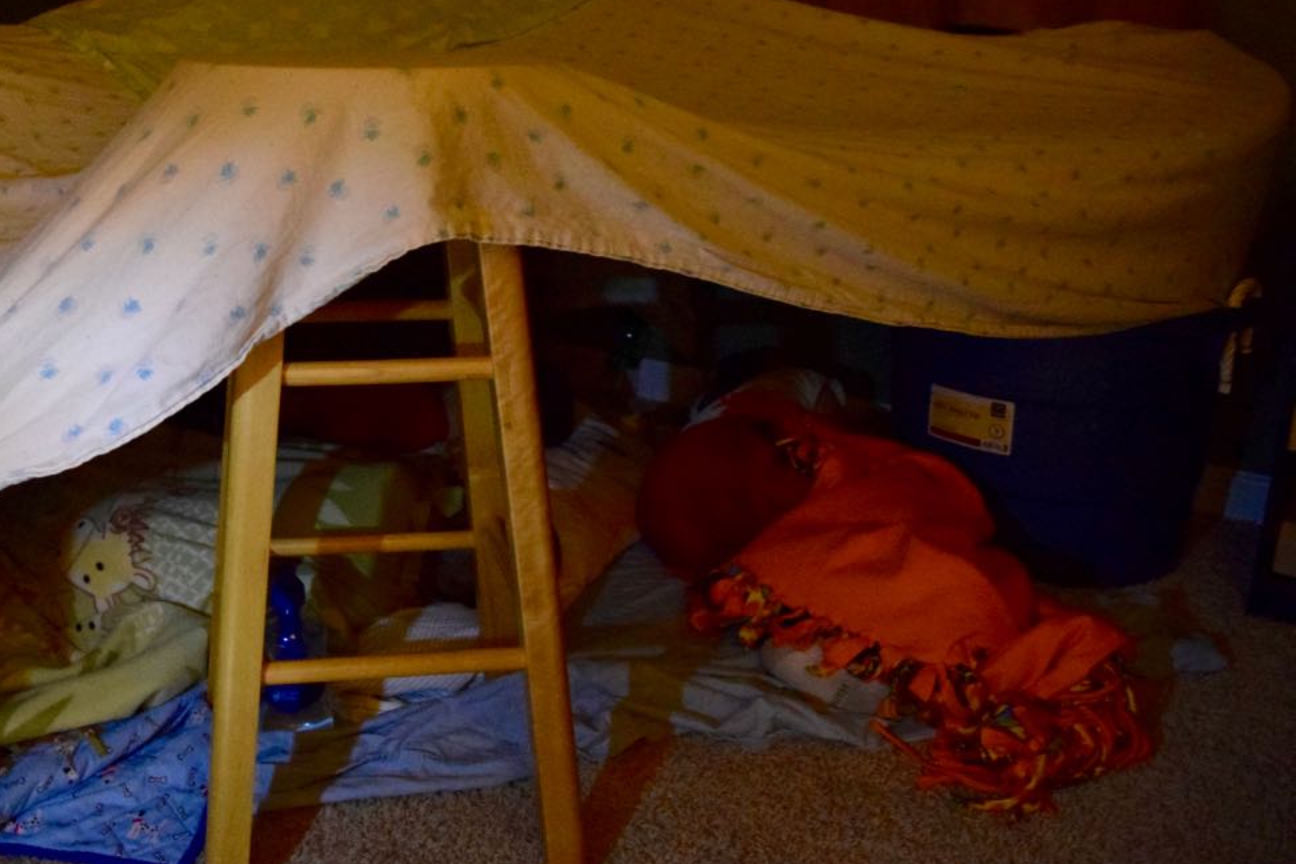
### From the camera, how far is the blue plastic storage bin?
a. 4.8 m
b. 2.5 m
b. 2.5 m

